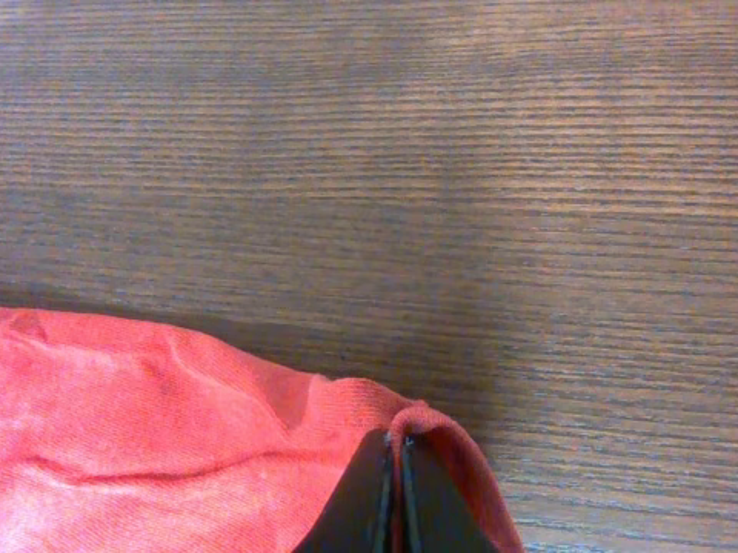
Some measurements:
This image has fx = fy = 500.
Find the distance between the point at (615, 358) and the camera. 12.4 cm
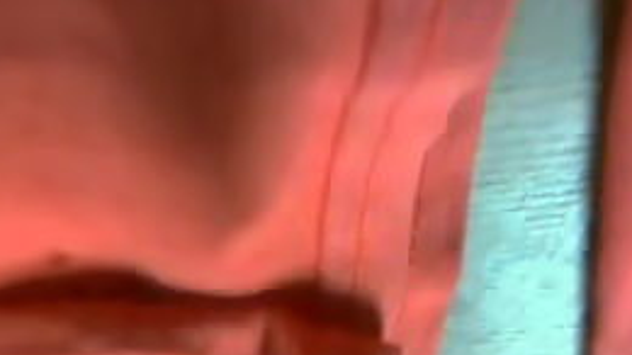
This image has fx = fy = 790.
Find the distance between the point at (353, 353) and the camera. 13.6 cm
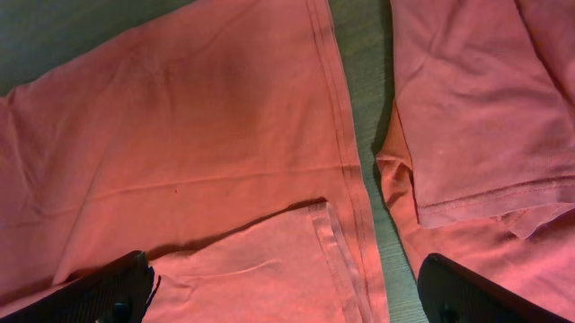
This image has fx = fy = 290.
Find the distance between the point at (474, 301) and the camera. 6.9 cm
